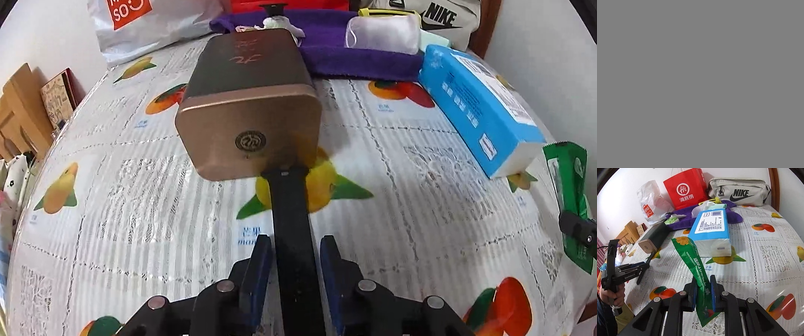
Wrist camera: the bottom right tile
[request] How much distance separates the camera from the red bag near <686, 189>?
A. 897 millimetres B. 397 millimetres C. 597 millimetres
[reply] B
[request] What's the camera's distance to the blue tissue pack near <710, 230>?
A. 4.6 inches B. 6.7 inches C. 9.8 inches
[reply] B
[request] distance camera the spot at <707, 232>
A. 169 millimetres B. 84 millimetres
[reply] A
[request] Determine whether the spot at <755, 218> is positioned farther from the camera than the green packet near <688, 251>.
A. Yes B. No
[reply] A
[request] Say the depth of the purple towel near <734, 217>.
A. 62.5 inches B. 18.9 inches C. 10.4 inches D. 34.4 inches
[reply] C
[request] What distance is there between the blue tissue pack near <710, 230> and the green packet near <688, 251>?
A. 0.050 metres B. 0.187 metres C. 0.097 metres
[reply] C
